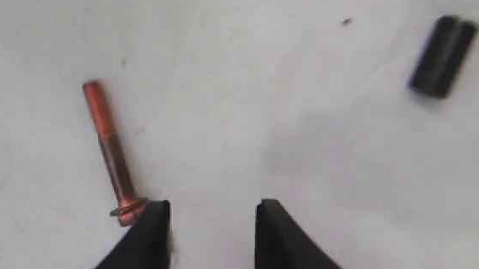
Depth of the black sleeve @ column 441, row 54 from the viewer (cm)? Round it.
In camera coordinates, the black sleeve @ column 441, row 54 has a depth of 18 cm.

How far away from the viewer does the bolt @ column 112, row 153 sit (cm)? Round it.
From the viewpoint of this photo, the bolt @ column 112, row 153 is 21 cm away.

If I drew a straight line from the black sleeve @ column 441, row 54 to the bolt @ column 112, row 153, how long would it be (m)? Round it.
Straight-line distance, the black sleeve @ column 441, row 54 to the bolt @ column 112, row 153: 0.16 m.

